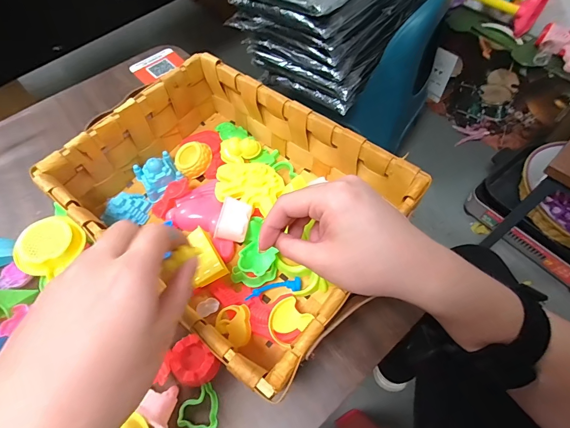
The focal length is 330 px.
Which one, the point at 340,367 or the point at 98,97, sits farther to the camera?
the point at 98,97

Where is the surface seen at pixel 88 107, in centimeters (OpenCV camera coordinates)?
(-30.5, -16.5, 51.5)

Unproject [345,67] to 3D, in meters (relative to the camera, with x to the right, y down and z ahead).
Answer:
(0.150, -0.364, 0.826)

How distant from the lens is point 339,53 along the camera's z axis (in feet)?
2.61

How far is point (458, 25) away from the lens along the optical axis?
104.2cm

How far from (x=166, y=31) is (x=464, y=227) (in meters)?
1.81

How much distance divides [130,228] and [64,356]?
7.9 centimetres

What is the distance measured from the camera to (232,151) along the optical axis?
0.42 m

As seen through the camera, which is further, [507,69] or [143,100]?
[507,69]

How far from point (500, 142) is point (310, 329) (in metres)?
1.24

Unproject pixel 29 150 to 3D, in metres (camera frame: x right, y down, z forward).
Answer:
(-0.367, -0.090, 0.476)

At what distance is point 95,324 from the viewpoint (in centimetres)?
16.0

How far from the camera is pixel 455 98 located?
120.5cm

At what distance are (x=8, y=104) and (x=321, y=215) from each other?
4.375ft

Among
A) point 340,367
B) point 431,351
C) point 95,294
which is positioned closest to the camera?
point 95,294

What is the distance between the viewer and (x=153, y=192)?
40.8 cm

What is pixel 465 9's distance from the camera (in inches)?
43.47

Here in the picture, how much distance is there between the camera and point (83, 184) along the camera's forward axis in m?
0.39

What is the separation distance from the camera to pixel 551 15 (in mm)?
947

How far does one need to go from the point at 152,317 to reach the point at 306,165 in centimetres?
28.9

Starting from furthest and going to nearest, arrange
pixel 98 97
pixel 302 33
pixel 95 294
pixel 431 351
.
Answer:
1. pixel 302 33
2. pixel 98 97
3. pixel 431 351
4. pixel 95 294

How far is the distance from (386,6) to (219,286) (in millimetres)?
857

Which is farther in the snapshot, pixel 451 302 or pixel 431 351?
pixel 431 351
